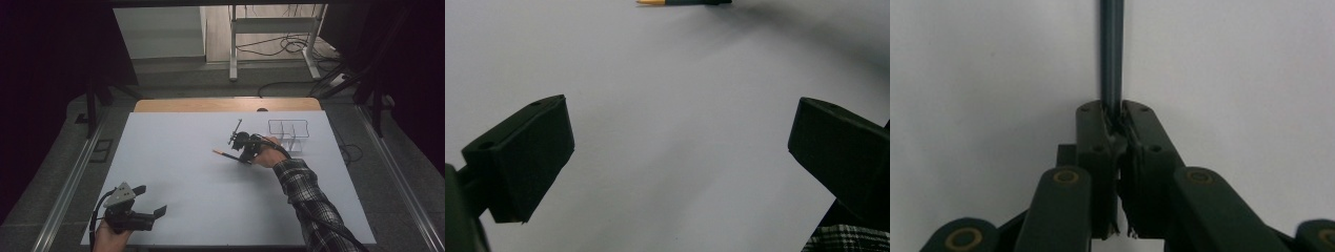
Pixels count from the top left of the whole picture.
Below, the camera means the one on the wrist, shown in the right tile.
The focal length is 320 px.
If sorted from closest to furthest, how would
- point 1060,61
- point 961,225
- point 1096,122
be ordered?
point 961,225 < point 1096,122 < point 1060,61

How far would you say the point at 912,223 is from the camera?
10.4 cm

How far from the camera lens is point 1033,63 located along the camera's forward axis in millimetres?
105

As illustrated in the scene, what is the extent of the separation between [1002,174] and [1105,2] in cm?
6.9

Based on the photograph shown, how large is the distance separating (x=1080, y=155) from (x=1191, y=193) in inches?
1.01

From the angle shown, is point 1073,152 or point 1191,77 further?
point 1191,77

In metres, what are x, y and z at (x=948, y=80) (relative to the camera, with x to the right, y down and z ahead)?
(-0.056, -0.015, 0.102)

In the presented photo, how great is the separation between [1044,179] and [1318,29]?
4.28 inches

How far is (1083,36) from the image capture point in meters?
0.106

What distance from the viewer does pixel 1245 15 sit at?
0.112 m

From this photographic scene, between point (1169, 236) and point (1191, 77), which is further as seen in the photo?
point (1191, 77)

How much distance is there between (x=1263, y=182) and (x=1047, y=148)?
78 mm

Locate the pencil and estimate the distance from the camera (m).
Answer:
(1110, 20), 0.105 m

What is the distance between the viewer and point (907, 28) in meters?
0.098

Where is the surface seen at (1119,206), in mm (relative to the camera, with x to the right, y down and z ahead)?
(2, 23, 92)

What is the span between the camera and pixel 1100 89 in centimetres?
10.6

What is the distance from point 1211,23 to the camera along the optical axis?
0.111 meters

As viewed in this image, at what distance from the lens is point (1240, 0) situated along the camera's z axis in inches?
4.39
